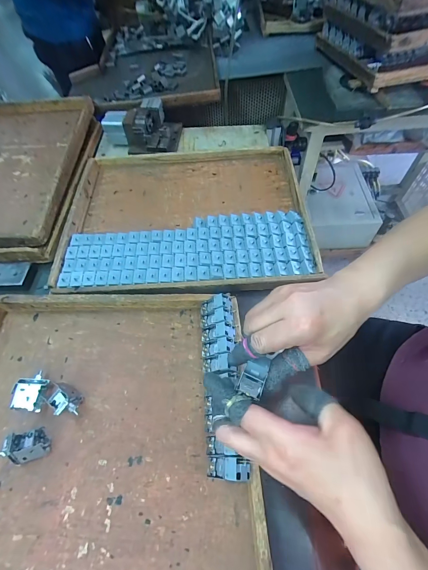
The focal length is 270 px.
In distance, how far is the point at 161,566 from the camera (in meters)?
0.30

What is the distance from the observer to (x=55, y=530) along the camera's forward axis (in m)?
0.31

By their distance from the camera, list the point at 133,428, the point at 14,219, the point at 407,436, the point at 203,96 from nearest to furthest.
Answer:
the point at 407,436 < the point at 133,428 < the point at 14,219 < the point at 203,96

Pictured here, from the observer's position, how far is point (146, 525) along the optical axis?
32.0 centimetres

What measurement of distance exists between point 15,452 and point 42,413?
5.4 cm

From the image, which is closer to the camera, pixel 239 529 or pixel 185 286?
pixel 239 529

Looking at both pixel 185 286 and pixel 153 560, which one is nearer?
pixel 153 560

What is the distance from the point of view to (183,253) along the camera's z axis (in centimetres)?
51.3

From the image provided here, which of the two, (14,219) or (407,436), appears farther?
(14,219)

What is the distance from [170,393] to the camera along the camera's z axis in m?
0.40

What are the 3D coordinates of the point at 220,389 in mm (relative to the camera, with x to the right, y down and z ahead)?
(6, 94, 242)

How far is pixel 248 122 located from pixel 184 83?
40.8 centimetres

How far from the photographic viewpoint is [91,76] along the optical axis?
883mm

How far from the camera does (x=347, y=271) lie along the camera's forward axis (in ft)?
0.93

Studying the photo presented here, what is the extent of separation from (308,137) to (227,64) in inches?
17.01

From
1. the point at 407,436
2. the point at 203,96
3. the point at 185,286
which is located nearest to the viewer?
the point at 407,436

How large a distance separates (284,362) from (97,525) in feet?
0.98

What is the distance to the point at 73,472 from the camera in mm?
340

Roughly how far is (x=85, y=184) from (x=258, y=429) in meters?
0.62

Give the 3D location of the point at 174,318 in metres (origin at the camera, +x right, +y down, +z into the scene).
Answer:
(-0.068, 0.058, 0.462)

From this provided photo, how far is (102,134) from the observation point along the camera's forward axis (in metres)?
0.71

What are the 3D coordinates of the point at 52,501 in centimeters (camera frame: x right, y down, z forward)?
(-19.3, 26.1, 32.3)

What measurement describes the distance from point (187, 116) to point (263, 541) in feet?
4.09
